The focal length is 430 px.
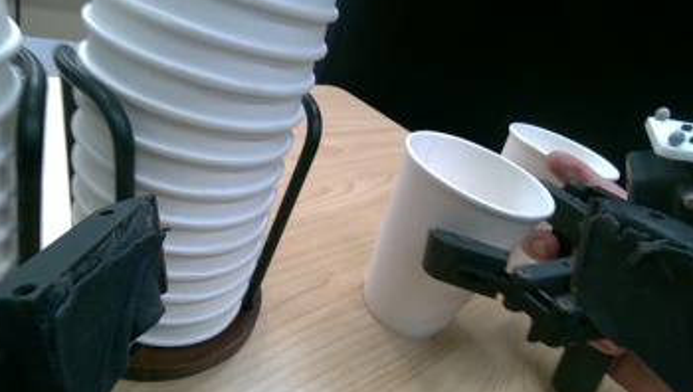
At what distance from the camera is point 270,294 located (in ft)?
0.86

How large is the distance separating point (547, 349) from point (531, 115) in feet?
3.30

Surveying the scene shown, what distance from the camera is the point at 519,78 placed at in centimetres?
120.1

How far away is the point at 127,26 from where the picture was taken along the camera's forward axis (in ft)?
0.42

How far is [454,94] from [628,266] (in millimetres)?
1329

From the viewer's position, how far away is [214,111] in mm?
139

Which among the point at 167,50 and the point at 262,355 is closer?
the point at 167,50

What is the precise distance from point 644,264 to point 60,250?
99 mm

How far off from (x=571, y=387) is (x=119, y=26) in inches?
11.77

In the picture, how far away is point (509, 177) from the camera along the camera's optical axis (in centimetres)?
27.7

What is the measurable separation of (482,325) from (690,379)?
0.25 meters

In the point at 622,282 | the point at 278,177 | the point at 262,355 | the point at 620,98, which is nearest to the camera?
the point at 622,282

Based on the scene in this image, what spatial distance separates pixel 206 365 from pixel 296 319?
64 millimetres

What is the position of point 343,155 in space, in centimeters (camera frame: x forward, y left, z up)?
(48.0, 0.4, 4.5)

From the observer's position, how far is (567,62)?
3.668 feet

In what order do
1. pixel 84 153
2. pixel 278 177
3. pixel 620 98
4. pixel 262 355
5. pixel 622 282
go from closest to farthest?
pixel 622 282
pixel 84 153
pixel 278 177
pixel 262 355
pixel 620 98

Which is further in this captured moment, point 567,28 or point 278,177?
point 567,28

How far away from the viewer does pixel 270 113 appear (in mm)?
152

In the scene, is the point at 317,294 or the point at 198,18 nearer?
the point at 198,18

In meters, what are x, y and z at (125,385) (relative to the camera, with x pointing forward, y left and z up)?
(0.184, 0.099, -0.085)

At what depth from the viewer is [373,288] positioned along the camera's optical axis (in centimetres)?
27.3

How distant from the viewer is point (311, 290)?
0.28 metres

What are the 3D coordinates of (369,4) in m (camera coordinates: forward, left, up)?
(1.509, -0.076, 0.662)
